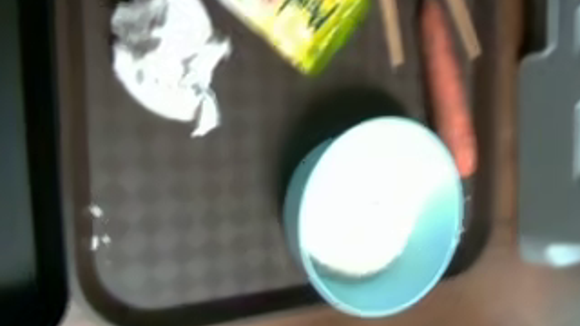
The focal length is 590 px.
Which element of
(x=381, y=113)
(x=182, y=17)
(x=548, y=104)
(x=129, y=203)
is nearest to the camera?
(x=182, y=17)

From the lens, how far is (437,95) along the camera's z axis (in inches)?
15.80

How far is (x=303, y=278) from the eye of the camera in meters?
0.378

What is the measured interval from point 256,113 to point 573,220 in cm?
25.2

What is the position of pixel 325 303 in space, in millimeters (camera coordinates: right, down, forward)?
(24, 91, 382)

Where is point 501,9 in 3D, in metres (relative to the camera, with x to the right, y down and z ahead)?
(0.167, -0.121, 0.449)

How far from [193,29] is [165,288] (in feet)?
0.469

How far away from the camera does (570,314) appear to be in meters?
0.510

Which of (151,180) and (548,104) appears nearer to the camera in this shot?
(151,180)

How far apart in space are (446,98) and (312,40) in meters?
0.114

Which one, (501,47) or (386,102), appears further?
(501,47)

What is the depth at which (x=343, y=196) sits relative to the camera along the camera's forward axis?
376 mm

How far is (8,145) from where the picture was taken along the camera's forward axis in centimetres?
30.1

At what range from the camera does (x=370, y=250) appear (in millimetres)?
389

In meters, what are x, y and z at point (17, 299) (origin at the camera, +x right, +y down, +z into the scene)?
(-0.132, 0.067, 0.306)

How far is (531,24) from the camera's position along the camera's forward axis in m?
0.461

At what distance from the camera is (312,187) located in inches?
14.35

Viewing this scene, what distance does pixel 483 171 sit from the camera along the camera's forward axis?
0.438m

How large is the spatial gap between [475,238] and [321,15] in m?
0.212

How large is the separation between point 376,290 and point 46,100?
220mm

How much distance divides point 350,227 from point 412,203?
47 millimetres

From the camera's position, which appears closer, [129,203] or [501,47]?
[129,203]

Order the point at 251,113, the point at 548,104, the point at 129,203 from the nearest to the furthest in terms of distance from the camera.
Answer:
1. the point at 129,203
2. the point at 251,113
3. the point at 548,104
